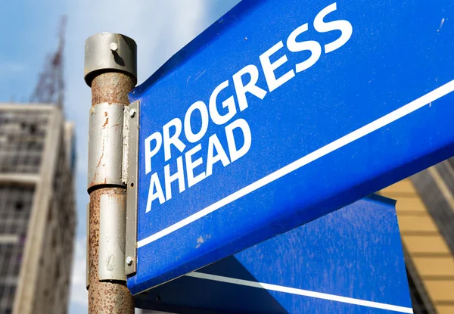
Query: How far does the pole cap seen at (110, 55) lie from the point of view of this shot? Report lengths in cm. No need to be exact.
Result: Close to 125 cm.
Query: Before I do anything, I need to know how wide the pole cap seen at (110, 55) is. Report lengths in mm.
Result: The pole cap seen at (110, 55): about 72 mm.
